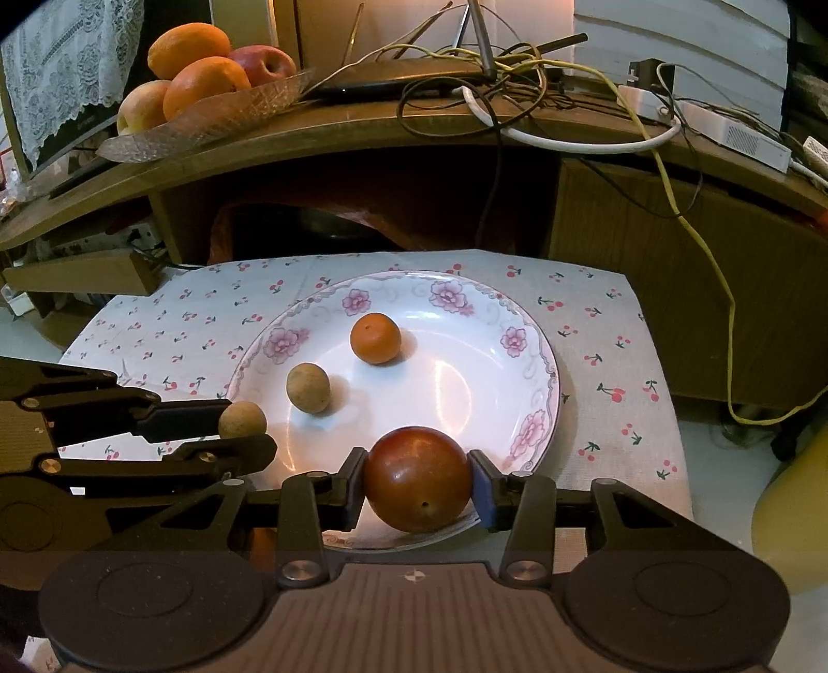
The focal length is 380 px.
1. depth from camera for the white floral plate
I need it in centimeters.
From the viewpoint of this photo, the white floral plate is 22.4 centimetres away.
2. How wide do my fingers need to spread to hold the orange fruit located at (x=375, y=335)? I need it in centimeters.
The breadth of the orange fruit located at (x=375, y=335) is about 3.1 centimetres.
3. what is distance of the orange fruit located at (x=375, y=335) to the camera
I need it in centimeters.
From the lens, the orange fruit located at (x=375, y=335) is about 22.5 centimetres away.
